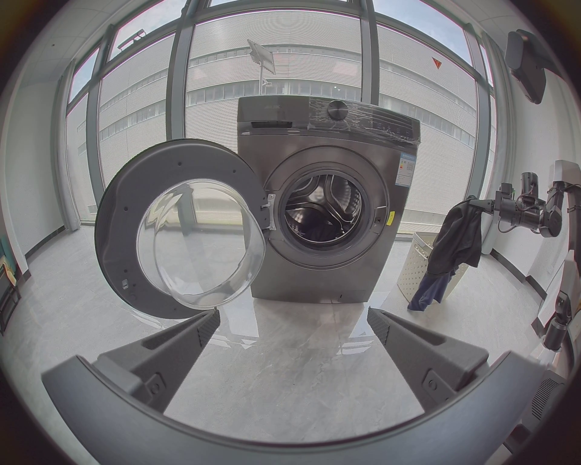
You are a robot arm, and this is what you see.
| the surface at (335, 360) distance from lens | 48.5cm |
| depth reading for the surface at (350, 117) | 37.0cm |
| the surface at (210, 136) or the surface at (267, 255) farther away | the surface at (210, 136) |
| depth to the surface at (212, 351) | 48.5cm |
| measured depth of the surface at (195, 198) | 29.6cm |
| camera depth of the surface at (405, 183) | 44.7cm |
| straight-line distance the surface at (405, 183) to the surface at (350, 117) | 28.1cm |
